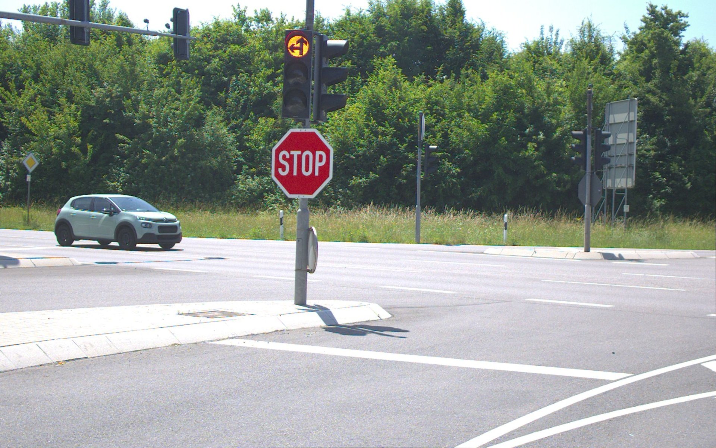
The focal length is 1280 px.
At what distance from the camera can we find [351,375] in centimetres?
1147

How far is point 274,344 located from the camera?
1357 cm

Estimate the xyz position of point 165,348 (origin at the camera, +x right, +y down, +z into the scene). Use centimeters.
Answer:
(-192, 129, 1289)

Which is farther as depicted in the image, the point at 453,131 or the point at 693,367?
the point at 453,131

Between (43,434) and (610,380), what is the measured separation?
17.6ft

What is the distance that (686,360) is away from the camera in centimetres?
1308

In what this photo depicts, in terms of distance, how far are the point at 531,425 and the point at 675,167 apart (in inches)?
2179

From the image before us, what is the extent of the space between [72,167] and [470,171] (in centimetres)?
1932

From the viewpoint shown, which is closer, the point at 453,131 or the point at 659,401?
the point at 659,401

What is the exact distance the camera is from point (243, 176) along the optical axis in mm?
62811

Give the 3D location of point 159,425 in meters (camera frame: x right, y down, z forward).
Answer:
(-1.32, 1.38, 8.63)

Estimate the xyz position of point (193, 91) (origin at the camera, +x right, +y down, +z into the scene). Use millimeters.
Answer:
(-8376, -6570, 66109)

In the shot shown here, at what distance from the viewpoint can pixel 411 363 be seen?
40.5 ft

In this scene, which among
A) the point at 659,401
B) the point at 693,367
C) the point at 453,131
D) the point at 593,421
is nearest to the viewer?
the point at 593,421

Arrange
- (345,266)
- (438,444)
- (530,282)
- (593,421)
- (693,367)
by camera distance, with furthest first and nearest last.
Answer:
(345,266) > (530,282) > (693,367) > (593,421) > (438,444)

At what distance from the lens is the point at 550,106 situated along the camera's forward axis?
60181mm

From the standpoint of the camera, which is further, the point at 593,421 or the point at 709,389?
the point at 709,389

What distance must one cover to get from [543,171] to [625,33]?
1303 centimetres

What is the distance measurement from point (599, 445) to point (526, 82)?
52.5m

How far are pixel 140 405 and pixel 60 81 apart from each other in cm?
5798

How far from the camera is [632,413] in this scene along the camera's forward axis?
966cm

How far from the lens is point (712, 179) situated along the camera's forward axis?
5952cm

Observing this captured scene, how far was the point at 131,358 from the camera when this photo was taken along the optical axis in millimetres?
12134
